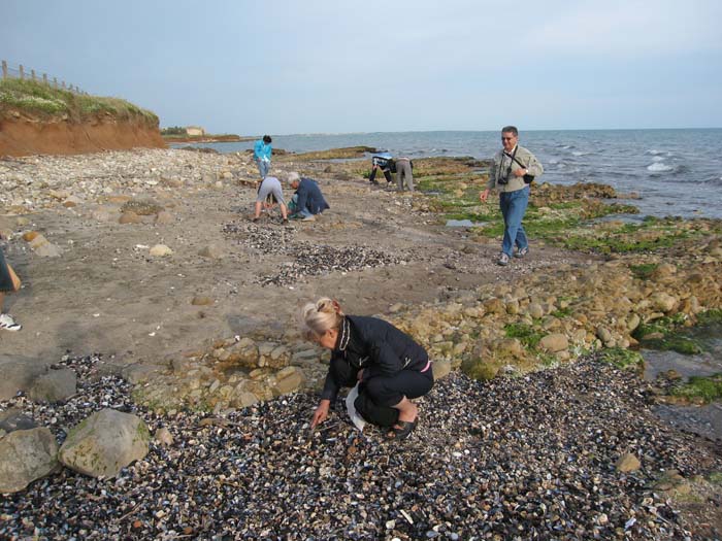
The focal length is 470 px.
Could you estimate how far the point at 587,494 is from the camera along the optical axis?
346 cm

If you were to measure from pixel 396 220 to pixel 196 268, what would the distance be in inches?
298

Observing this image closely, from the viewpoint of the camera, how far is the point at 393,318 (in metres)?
6.45

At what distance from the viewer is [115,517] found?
3258 millimetres

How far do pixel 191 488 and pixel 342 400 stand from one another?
1.62m

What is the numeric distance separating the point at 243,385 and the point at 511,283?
5020 mm

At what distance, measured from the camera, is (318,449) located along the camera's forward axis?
4008 millimetres

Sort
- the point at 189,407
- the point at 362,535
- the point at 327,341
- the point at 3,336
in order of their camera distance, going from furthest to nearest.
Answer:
the point at 3,336 > the point at 189,407 > the point at 327,341 > the point at 362,535

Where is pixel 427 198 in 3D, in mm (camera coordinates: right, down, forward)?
(2690, -2919, 19094)

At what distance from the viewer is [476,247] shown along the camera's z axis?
11.1 m

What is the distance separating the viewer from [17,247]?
340 inches

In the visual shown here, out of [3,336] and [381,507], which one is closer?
[381,507]

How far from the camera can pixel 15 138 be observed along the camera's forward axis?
2166 centimetres

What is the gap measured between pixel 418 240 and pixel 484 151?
48.6m

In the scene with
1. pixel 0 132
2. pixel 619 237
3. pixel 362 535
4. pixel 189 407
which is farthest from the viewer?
pixel 0 132

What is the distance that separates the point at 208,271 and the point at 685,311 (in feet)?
25.0

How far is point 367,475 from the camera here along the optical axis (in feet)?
12.1

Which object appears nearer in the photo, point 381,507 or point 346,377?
point 381,507

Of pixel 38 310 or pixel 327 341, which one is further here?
pixel 38 310

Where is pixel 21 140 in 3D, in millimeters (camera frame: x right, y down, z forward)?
(-15799, -6042, 21953)

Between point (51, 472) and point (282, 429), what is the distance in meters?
1.80

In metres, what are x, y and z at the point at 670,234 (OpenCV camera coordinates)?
(7.92, -0.92, 12.07)

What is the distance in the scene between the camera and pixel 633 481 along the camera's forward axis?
11.9 ft
